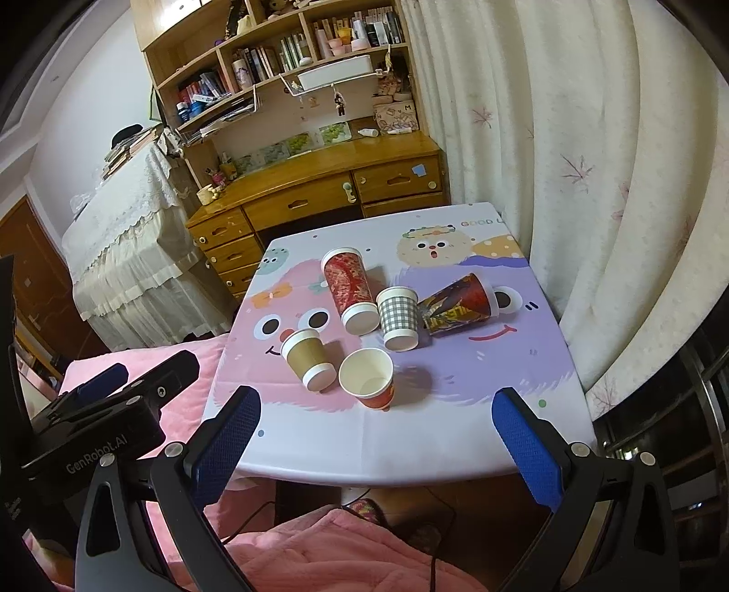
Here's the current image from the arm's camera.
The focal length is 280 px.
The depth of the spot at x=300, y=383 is 23 in.
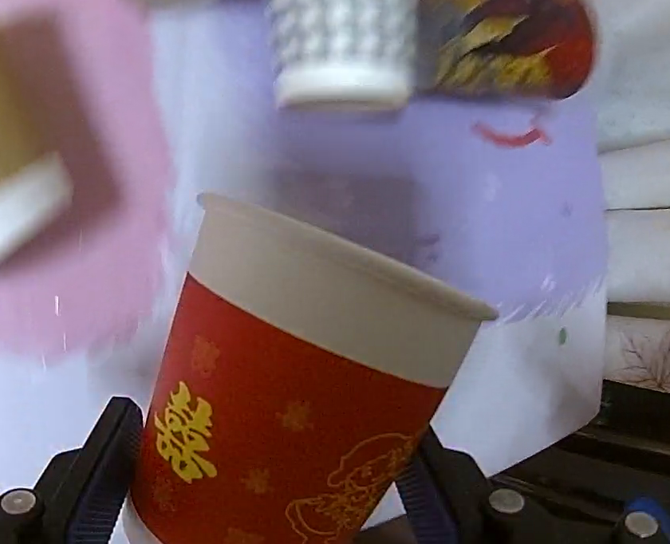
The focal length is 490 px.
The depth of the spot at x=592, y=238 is 16 in.
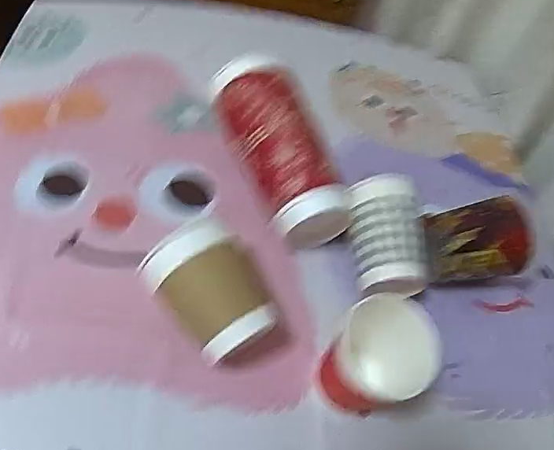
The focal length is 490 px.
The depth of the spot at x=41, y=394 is 13 in.
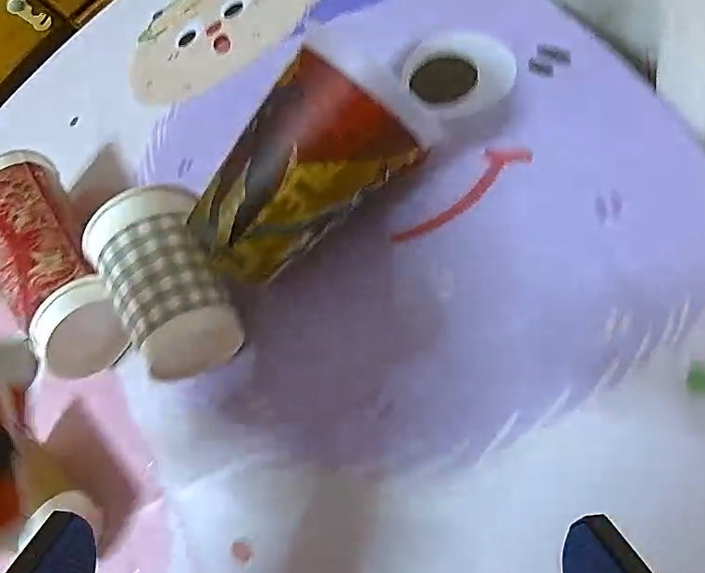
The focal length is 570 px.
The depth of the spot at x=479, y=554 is 11 in.
